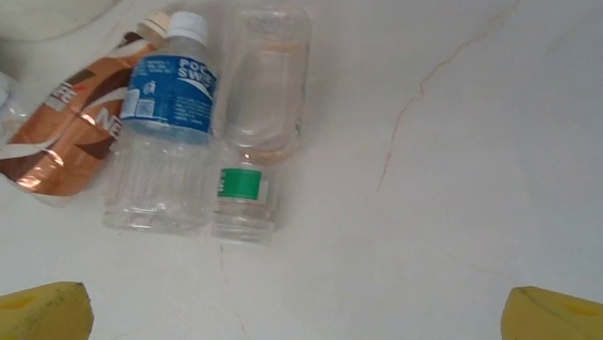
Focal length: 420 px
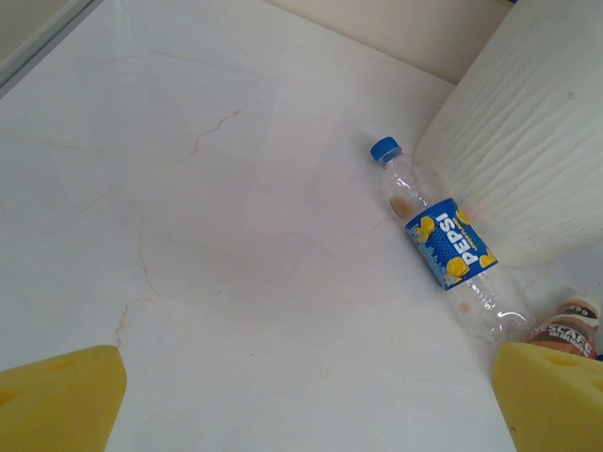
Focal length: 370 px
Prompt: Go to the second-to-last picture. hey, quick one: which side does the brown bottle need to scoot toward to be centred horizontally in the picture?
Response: Right

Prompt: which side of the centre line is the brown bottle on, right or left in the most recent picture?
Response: Right

